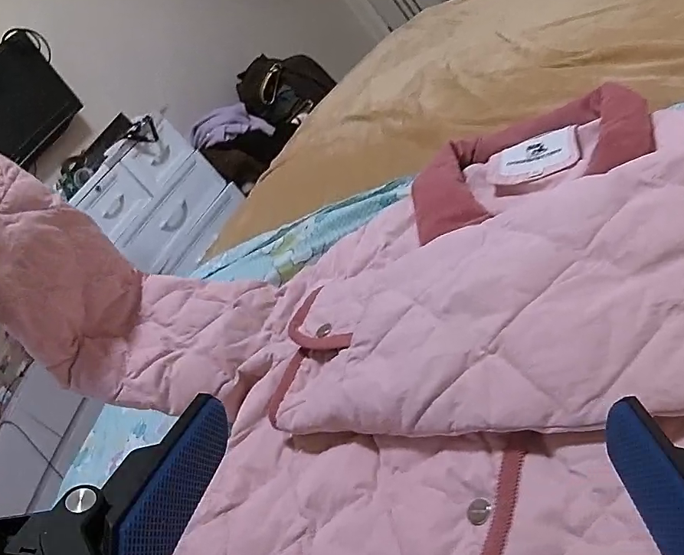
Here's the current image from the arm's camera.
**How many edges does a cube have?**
Twelve edges

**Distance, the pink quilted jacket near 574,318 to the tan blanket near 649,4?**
62.4 centimeters

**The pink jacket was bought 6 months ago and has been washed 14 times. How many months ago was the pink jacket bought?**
The pink jacket was bought 6 months ago.

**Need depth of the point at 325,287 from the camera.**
42.5 centimeters

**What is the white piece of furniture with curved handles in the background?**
A chest of drawers

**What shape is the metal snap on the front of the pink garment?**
Round

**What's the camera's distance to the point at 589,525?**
16.8 centimeters

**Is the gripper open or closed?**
The gripper is open.

